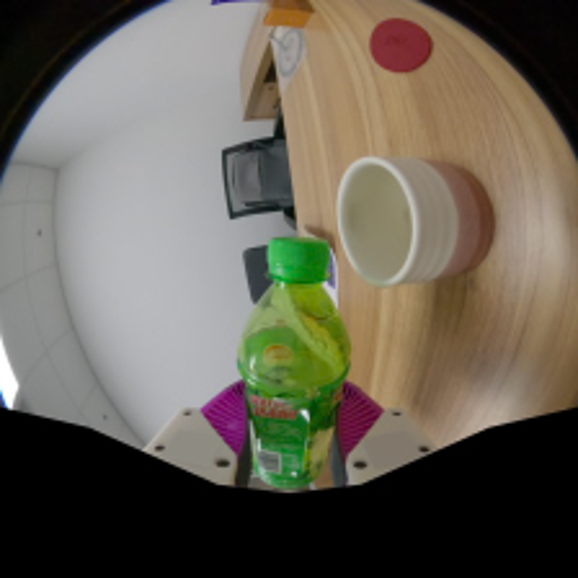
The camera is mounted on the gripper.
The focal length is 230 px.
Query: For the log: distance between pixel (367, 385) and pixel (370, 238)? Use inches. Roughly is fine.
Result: 10 inches
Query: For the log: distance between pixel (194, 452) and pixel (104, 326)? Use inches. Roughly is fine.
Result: 81 inches
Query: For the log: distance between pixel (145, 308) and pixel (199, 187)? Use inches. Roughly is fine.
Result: 39 inches
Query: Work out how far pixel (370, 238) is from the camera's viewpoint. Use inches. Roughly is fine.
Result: 5 inches
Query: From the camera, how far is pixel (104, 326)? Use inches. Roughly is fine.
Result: 55 inches
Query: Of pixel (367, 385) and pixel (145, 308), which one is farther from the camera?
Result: Pixel (145, 308)
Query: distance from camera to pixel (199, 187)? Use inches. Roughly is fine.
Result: 54 inches
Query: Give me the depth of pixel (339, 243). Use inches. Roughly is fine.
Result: 13 inches
